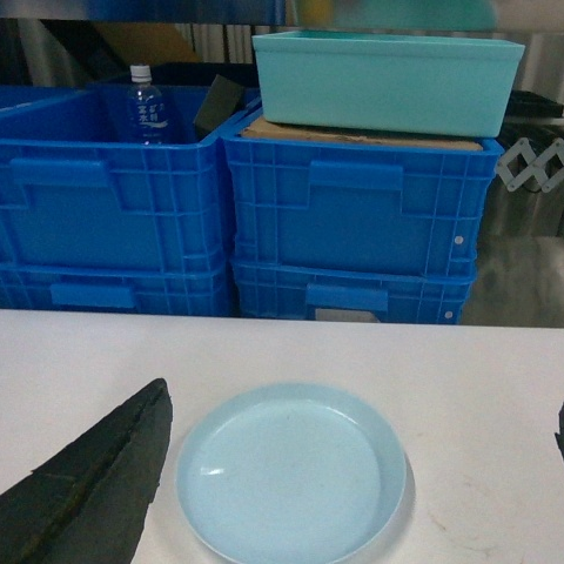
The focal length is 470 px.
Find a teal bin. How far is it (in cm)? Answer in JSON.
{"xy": [385, 80], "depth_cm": 54.7}
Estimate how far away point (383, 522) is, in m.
0.338
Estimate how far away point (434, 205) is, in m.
0.541
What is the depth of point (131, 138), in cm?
88.1
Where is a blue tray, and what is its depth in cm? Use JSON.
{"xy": [293, 485], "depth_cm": 37.5}
